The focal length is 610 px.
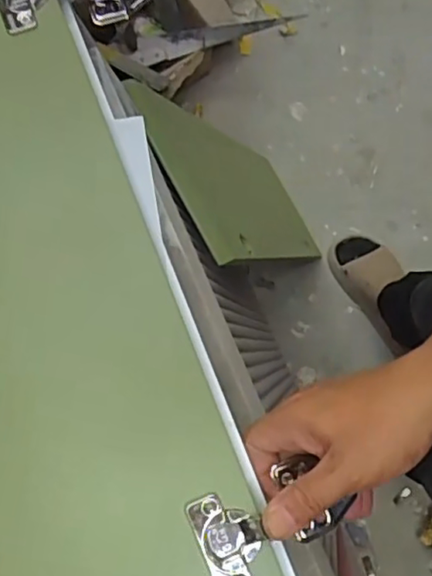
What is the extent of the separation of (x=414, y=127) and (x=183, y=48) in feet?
1.835

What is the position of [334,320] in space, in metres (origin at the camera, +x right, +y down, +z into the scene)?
(0.259, 0.071, 1.328)

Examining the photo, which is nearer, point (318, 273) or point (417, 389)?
point (417, 389)

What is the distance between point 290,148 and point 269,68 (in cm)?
18.9

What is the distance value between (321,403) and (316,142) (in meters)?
1.086

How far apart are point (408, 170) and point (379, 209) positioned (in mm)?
120

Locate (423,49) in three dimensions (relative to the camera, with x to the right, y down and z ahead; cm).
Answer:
(48.6, -55.8, 142.1)

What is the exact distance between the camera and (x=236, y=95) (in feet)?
4.474

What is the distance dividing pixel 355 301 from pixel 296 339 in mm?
155

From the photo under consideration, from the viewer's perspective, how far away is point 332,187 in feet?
4.488

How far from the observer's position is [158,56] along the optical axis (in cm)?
130.0

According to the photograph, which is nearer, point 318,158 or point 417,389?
point 417,389

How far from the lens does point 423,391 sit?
0.357 metres

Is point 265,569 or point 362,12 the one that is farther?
point 362,12

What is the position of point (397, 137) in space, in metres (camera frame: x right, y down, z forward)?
(0.419, -0.347, 1.399)

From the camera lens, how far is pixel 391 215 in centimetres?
136.2

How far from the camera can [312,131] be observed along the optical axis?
1.379 m

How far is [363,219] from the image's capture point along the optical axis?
53.33 inches

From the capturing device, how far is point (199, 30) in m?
1.230

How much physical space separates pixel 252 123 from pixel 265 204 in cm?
38.8

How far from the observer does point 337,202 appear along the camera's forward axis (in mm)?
1361
